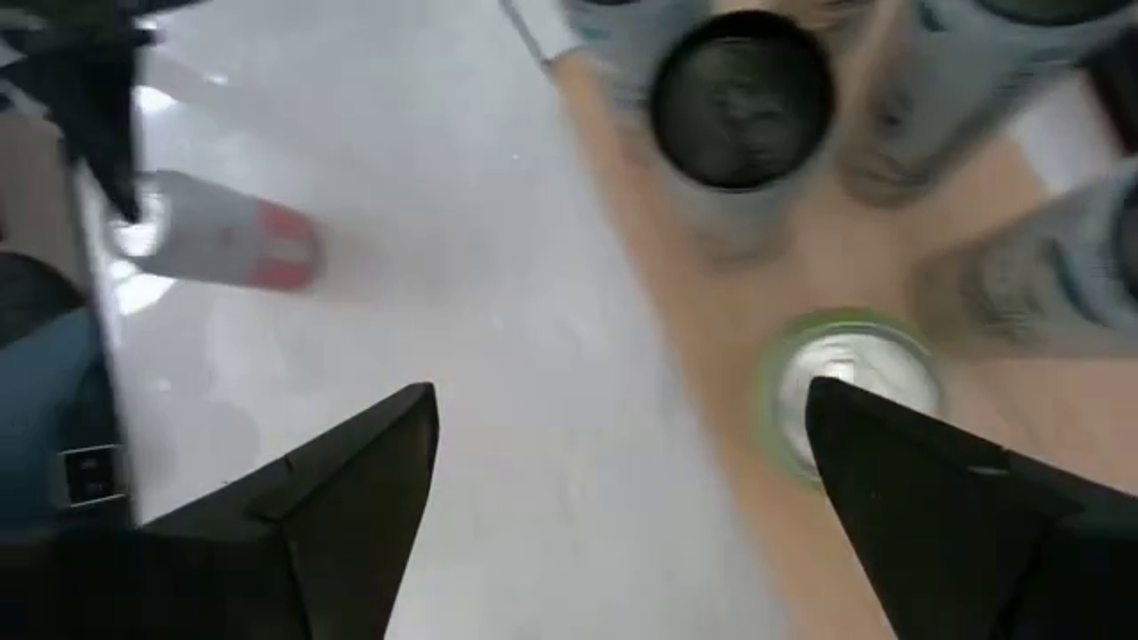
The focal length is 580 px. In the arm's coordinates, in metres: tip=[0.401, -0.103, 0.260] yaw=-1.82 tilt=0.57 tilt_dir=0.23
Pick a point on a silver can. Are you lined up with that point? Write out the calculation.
Silver can: at (744, 95)
Going straight down, the gripper lands at: (702, 408)
Error right in the picture ≈ 0.025 m
Error up in the picture ≈ 0.092 m
Picture right, in the arm's axes = (cos(yaw), sin(yaw)) = (cos(-1.82), sin(-1.82)) = (-0.247, -0.969)
Picture up, in the arm's axes = (-sin(yaw), cos(yaw)) = (0.969, -0.247)
Move = error right × picture right + error up × picture up = 0.025 × (-0.247, -0.969) + 0.092 × (0.969, -0.247) = (0.083, -0.047) m
New position = tip + move = (0.401, -0.103) + (0.083, -0.047) = (0.484, -0.150) m
Length of the move = √(0.083² + (-0.047)²) = 0.095 m
Lined up (within 0.02 m)? 0.095 ≥ 0.02, so no
